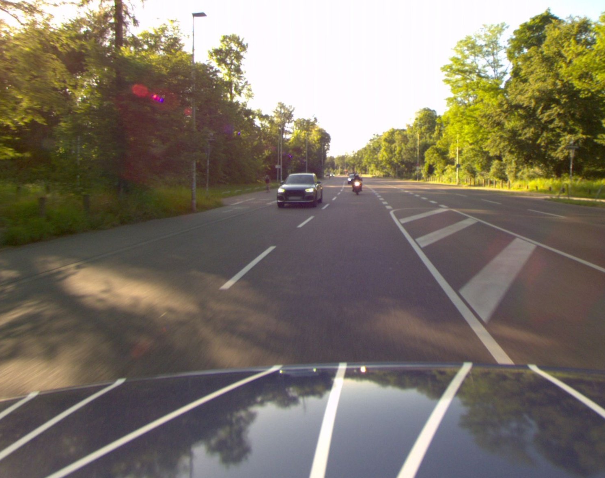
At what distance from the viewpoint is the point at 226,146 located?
36.5 m

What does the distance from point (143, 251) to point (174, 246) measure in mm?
707

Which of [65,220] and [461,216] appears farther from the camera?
[461,216]

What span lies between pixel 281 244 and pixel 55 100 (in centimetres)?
827

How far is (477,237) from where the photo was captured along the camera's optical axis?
9098 millimetres

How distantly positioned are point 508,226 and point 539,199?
37.1 feet

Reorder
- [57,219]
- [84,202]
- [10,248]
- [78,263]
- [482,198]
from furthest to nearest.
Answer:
[482,198] > [84,202] > [57,219] > [10,248] > [78,263]

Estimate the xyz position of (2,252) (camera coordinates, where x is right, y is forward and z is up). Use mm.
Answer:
(-6218, 8672, -184)

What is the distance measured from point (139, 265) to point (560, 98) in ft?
131

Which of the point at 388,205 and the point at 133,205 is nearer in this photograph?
the point at 133,205

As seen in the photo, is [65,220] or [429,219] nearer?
[65,220]

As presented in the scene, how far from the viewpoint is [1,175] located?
27.5m

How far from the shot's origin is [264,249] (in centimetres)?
866

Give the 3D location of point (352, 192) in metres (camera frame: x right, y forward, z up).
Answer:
(4.20, 30.10, 3.85)

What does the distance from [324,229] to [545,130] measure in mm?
31712

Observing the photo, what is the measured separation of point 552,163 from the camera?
3317cm

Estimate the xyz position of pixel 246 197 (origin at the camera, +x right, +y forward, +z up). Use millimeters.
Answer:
(-3959, 27489, 3111)

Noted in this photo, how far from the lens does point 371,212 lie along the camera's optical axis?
15.5 meters

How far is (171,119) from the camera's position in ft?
46.8

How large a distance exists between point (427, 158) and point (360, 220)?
6411 centimetres

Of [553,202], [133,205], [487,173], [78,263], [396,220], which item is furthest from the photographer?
[487,173]

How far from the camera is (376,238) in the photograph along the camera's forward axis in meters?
9.55

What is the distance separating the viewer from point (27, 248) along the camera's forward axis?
9.14 m
